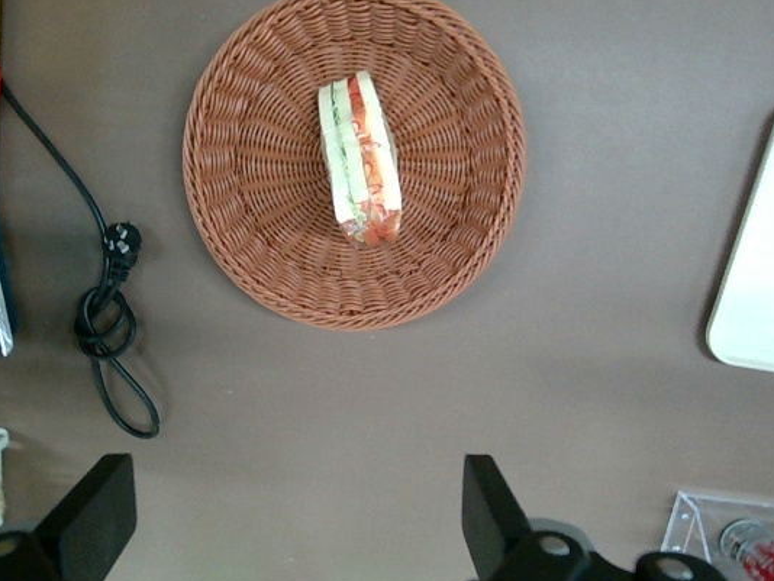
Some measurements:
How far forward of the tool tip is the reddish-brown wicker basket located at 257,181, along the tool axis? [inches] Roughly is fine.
15in
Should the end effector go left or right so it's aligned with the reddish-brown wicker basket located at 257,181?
left
